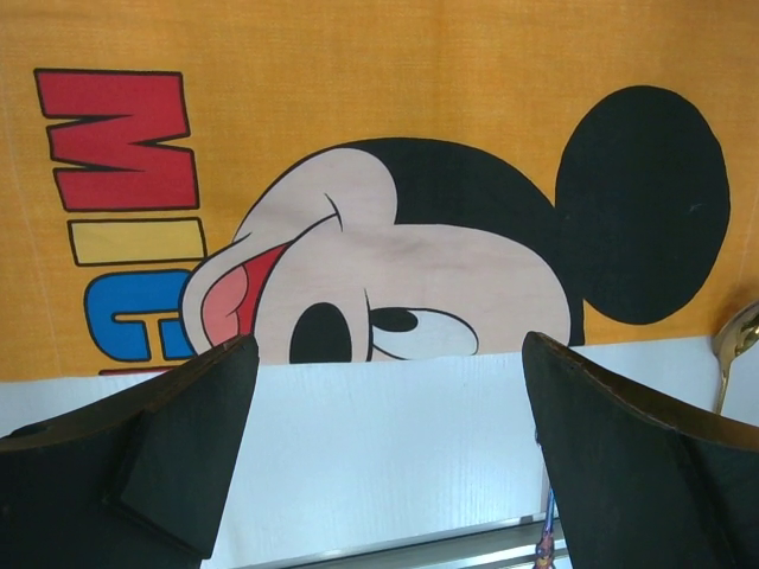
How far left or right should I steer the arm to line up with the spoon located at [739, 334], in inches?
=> 10.5 in to the right
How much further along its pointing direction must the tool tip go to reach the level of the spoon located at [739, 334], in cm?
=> 11.6 cm
